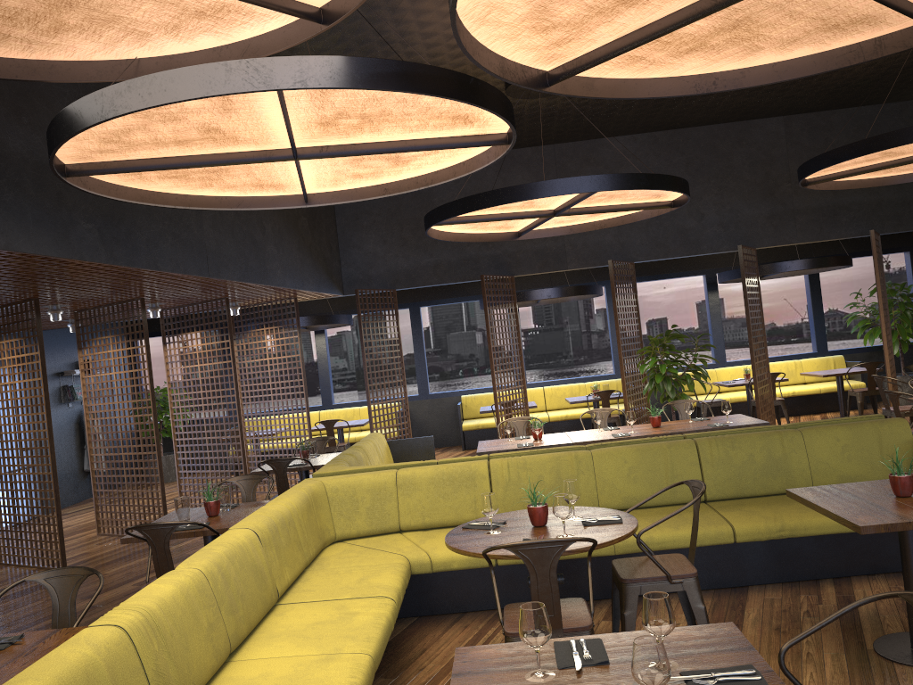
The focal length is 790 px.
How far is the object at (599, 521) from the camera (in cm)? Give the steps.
Endpoints: (581, 522), (622, 519)
Actual size: about 21.5 cm
Size in the image = sqrt((622 - 581)^2 + (522 - 519)^2) = 41 px
Distance = focal length * actual size / size in the image = 790 * 21.5 / 41 = 414.3 cm
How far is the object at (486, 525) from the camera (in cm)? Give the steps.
Endpoints: (461, 526), (505, 525)
Actual size: about 23.7 cm
Size in the image = sqrt((505 - 461)^2 + (526 - 525)^2) = 44 px
Distance = focal length * actual size / size in the image = 790 * 23.7 / 44 = 425.5 cm
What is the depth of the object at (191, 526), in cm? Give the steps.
Endpoints: (176, 530), (212, 528)
Actual size: about 23.8 cm
Size in the image = sqrt((212 - 176)^2 + (530 - 528)^2) = 36 px
Distance = focal length * actual size / size in the image = 790 * 23.8 / 36 = 522.3 cm
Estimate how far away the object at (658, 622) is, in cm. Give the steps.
Endpoints: (649, 592), (662, 646)
Actual size: about 16.0 cm
Size in the image = sqrt((662 - 649)^2 + (646 - 592)^2) = 56 px
Distance = focal length * actual size / size in the image = 790 * 16.0 / 56 = 225.7 cm
